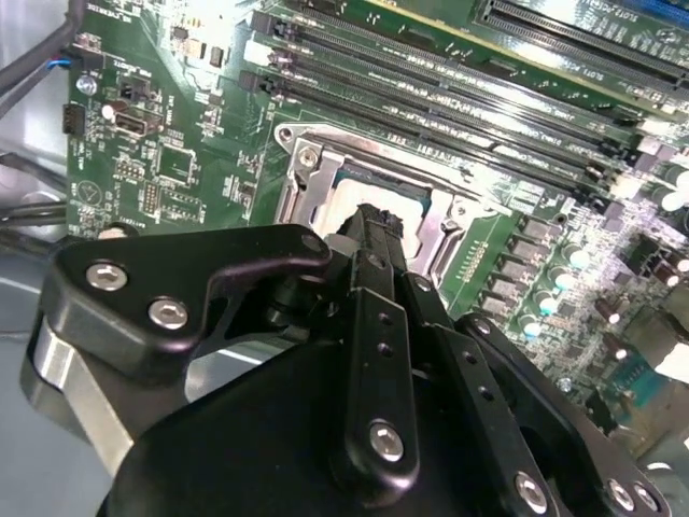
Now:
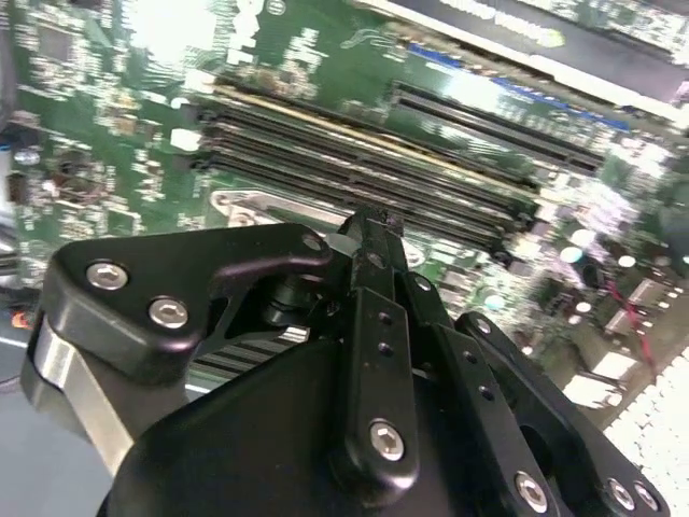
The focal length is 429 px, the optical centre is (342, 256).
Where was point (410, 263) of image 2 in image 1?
[486, 212]
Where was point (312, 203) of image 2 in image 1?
[384, 139]
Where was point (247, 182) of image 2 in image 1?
[314, 115]
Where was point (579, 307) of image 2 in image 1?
[680, 265]
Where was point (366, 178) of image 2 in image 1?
[445, 109]
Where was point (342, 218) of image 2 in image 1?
[415, 157]
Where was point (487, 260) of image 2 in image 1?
[571, 210]
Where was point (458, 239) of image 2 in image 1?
[543, 183]
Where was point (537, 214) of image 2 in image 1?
[639, 148]
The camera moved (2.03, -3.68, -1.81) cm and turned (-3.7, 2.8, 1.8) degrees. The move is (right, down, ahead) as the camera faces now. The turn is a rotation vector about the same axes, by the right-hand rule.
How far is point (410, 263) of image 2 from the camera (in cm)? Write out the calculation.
Same point in image 1: (486, 212)
Lens distortion: small
Without the rotation = (486, 212) rotated by (3.7, -2.8, -1.8) degrees = (462, 180)
Parallax in y = 180 − 263 = -83 px
Pixels from centre = 180 − 256 = -76 px
Depth = (focal length × move down − pixels from centre × move ahead) / parallax = (429 × (-3.68) − (-76) × (-1.81)) / (-83) = (-1578.72 − 137.56) / (-83) = -1716.28 / (-83) = 20.7 cm
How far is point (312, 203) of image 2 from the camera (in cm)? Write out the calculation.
Same point in image 1: (384, 139)
Lens distortion: small
Without the rotation = (384, 139) rotated by (3.7, -2.8, -1.8) degrees = (359, 108)
Parallax in y = 108 − 203 = -95 px
Pixels from centre = 108 − 256 = -148 px
Depth = (focal length × move down − pixels from centre × move ahead) / parallax = (429 × (-3.68) − (-148) × (-1.81)) / (-95) = (-1578.72 − 267.88) / (-95) = -1846.6 / (-95) = 19.4 cm
